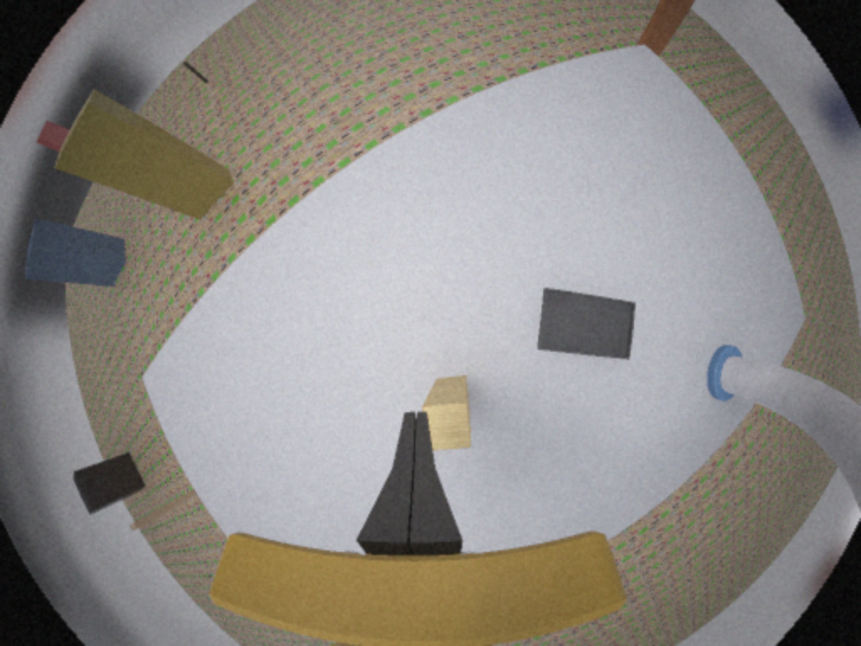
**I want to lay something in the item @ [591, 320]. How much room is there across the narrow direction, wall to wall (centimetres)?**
7.0 cm.

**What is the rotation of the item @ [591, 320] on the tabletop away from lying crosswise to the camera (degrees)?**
7°.

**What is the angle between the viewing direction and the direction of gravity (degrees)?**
7°.

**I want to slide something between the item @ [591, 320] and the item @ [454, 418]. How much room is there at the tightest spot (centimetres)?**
9.3 cm.

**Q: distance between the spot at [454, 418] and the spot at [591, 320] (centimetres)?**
22.5 cm.

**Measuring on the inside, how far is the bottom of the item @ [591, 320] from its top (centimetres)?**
0.8 cm.

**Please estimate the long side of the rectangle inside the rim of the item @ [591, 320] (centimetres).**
12.6 cm.

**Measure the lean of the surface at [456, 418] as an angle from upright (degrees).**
90°.

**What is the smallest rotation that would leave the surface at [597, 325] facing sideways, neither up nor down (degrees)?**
90°.

